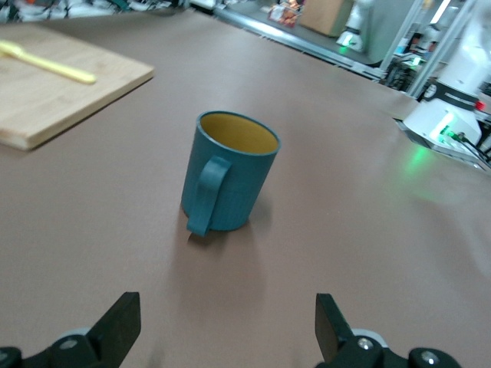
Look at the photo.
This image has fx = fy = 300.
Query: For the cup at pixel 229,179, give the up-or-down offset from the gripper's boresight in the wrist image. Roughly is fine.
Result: 61 mm up
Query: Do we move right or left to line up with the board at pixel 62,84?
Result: left
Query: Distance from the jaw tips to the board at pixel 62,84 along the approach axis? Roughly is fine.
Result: 254 mm
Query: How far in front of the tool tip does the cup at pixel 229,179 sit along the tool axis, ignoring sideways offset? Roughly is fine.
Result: 94 mm
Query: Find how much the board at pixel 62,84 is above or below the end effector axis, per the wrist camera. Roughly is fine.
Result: 181 mm up
